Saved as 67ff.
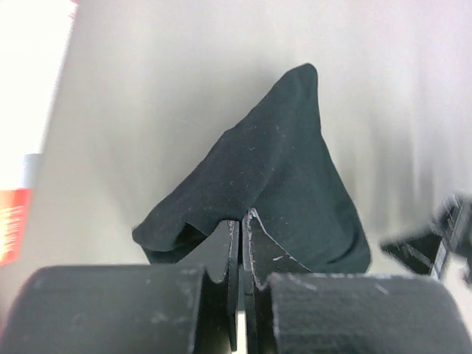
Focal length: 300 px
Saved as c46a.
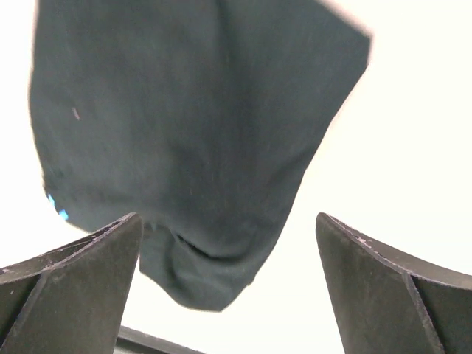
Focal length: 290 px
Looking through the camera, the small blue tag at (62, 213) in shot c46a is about 0.284 m away.
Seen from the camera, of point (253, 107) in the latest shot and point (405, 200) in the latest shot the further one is point (405, 200) in the latest shot.
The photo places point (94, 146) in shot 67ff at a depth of 0.362 m.
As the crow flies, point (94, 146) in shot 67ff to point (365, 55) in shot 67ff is 0.394 m.
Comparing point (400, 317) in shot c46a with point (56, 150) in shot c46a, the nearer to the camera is point (400, 317) in shot c46a.
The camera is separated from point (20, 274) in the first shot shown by 0.350 m.
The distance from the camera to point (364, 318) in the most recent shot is 0.095 m.
